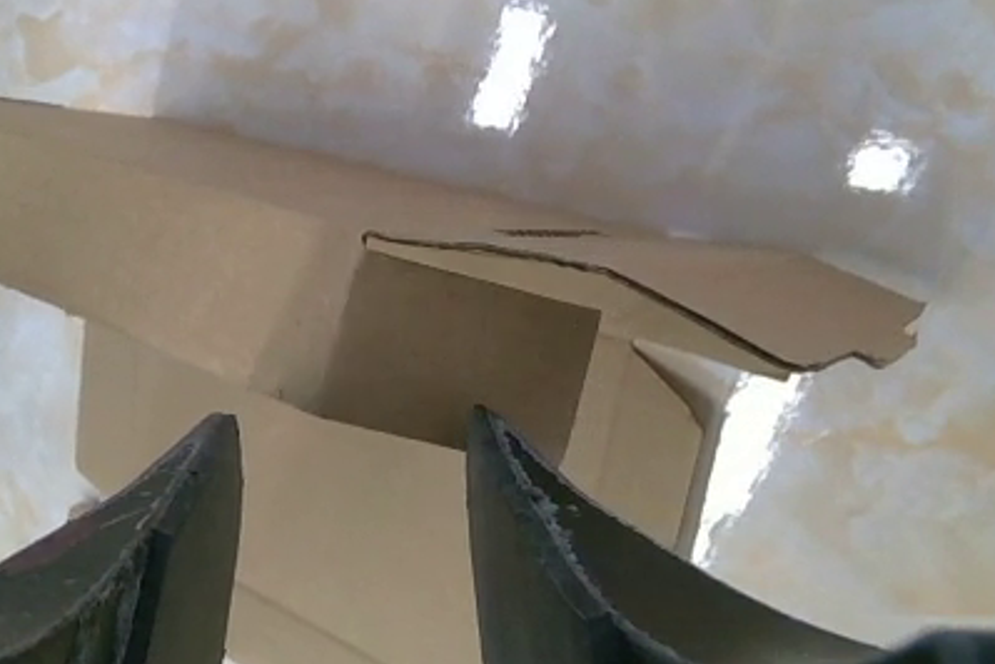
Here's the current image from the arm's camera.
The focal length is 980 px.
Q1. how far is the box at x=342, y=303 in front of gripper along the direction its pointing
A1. Around 0.015 m forward.

